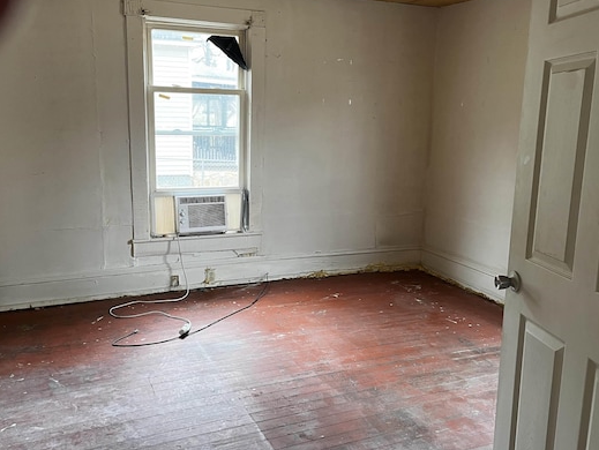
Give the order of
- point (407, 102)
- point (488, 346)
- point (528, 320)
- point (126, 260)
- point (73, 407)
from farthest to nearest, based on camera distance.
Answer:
point (407, 102)
point (126, 260)
point (488, 346)
point (73, 407)
point (528, 320)

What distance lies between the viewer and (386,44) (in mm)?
5175

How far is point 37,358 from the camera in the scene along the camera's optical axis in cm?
338

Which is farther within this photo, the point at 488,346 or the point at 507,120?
the point at 507,120

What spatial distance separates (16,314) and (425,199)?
3.80m

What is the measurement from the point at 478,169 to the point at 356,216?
119 cm

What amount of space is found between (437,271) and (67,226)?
3395 millimetres

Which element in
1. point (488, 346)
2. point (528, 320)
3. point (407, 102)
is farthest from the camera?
point (407, 102)

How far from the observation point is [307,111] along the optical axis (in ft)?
16.3

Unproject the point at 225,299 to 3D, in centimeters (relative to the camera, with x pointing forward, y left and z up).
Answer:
(457, 61, -61)

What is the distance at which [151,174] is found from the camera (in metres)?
4.53

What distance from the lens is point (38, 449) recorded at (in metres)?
2.47

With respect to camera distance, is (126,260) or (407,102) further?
(407,102)

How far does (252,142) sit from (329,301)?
150 centimetres

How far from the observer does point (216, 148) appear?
15.5ft

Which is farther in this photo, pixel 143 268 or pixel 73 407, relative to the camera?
pixel 143 268

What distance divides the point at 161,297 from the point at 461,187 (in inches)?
112

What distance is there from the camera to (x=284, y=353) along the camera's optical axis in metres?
3.56

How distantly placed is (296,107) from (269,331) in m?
2.05

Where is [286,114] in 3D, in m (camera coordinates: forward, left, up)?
(4.88, 0.11, 0.96)

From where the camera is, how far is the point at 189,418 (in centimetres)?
277

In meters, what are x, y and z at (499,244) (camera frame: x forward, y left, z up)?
(4.72, -1.68, -0.16)

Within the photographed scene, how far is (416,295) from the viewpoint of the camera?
4.80m
